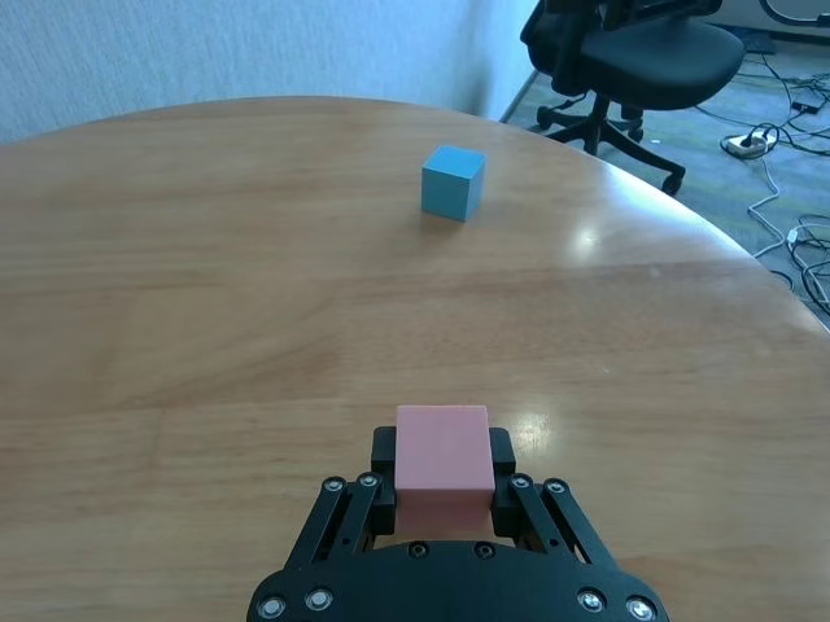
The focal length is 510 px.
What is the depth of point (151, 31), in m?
0.479
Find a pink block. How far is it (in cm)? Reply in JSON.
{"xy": [445, 485], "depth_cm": 14.6}
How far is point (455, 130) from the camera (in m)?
0.390
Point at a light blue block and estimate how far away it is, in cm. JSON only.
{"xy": [454, 169], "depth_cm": 29.3}
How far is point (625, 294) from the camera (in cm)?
26.6
